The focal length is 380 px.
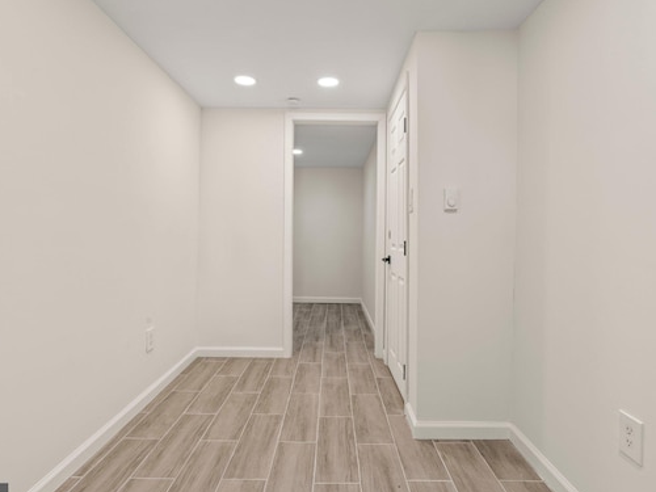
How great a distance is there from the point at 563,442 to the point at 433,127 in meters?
1.57

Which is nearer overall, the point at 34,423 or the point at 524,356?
the point at 34,423

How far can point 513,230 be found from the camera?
2009 mm

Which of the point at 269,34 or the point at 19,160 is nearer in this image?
the point at 19,160

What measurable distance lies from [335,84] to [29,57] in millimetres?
1825

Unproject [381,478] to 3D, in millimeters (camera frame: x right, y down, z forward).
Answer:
(240, 1033, 1735)

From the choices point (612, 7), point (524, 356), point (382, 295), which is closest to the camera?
point (612, 7)

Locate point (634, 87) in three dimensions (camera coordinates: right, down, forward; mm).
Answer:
(993, -515, 1192)

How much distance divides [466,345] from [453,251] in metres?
0.51

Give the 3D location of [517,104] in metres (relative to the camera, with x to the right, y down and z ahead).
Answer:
(1.01, -0.76, 1.99)

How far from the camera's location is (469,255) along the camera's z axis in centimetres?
202

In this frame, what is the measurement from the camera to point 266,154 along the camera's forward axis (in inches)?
132

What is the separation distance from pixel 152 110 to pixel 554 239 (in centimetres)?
244

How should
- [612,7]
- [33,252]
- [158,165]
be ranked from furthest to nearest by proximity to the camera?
[158,165]
[33,252]
[612,7]

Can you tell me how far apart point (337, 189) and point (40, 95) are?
5.00 m

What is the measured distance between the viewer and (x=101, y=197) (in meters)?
1.95

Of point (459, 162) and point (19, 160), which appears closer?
point (19, 160)

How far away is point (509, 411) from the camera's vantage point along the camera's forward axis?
2054mm

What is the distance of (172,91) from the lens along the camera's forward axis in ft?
9.04

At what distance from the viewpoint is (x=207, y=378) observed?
295cm

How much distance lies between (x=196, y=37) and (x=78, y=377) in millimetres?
1860

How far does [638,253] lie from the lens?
3.92ft

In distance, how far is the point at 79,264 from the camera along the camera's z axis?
179 cm
